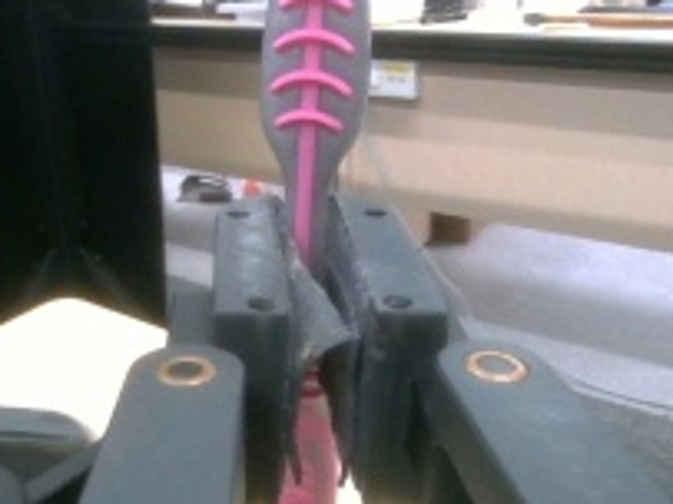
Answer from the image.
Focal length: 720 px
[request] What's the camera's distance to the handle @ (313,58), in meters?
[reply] That's 0.11 m.
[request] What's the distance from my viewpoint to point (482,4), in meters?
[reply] 1.70 m or so.
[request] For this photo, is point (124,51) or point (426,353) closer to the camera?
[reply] Point (426,353) is nearer.
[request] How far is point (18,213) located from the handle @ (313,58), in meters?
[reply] Straight line: 1.53 m.
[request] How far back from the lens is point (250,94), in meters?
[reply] The camera is 1.75 m from point (250,94).
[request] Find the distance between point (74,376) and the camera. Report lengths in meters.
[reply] 0.53 m from the camera.
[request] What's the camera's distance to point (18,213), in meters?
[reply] Depth: 1.47 m.
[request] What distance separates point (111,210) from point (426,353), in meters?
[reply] I get 1.49 m.
